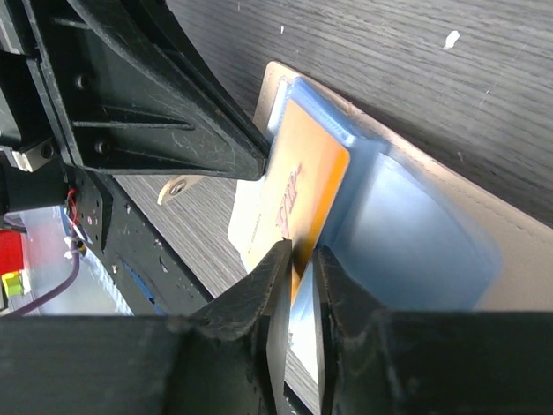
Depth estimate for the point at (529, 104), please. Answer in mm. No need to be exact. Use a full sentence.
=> The point at (529, 104) lies at roughly 104 millimeters from the camera.
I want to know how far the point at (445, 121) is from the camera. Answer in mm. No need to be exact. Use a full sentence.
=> From the viewpoint of this photo, the point at (445, 121) is 123 millimeters away.
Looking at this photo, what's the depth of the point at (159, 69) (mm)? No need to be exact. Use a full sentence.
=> The estimated depth of the point at (159, 69) from the camera is 148 millimeters.
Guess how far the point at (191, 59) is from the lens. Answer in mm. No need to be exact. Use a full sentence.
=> The picture puts the point at (191, 59) at a depth of 164 millimeters.
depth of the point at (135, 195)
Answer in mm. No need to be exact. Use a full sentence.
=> The estimated depth of the point at (135, 195) from the camera is 328 millimeters.
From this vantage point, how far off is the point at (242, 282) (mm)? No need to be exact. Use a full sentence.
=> The depth of the point at (242, 282) is 102 millimeters.
